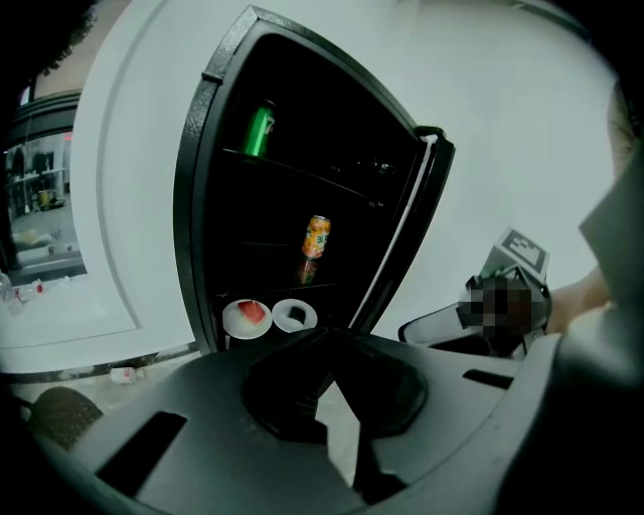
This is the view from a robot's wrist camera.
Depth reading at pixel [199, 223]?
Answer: roughly 5.0 inches
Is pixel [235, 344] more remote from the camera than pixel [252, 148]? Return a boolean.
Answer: true
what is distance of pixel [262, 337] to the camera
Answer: roughly 14.5 inches
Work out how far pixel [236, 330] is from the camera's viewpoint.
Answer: roughly 13.5 inches
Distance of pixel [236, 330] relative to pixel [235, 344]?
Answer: roughly 1.5 inches
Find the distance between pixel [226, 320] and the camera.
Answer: roughly 13.9 inches
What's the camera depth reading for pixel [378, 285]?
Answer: roughly 13.2 inches
